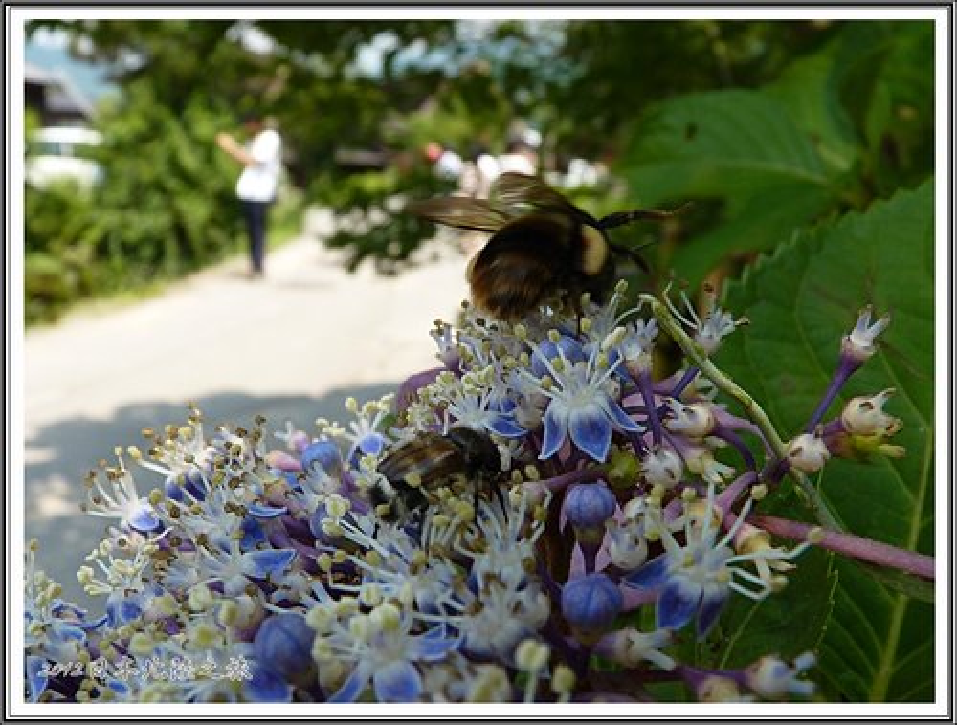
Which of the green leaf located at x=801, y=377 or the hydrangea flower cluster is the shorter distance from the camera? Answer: The hydrangea flower cluster.
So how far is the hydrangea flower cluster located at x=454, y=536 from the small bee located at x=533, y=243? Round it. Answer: About 4 centimetres.
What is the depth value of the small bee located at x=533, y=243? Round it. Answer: About 17 centimetres.
